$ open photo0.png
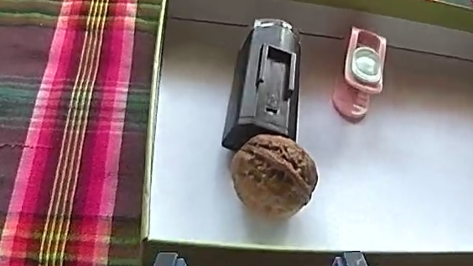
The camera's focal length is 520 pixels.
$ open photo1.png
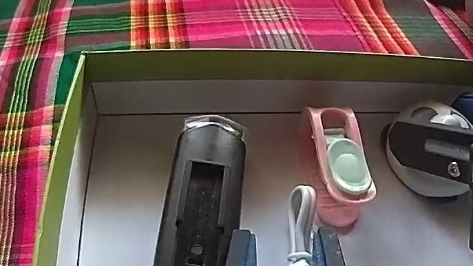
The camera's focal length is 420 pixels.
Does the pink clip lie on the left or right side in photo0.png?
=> right
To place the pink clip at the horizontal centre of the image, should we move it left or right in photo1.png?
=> left
